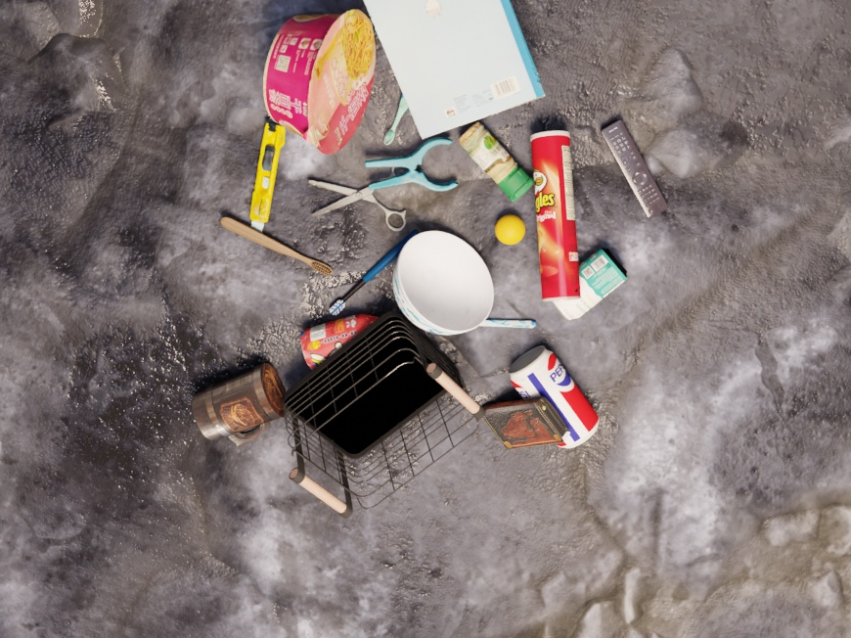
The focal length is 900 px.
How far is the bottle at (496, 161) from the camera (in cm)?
118.0
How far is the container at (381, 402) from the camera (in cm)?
118.8
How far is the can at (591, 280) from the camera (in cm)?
120.2
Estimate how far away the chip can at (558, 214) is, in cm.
116.0
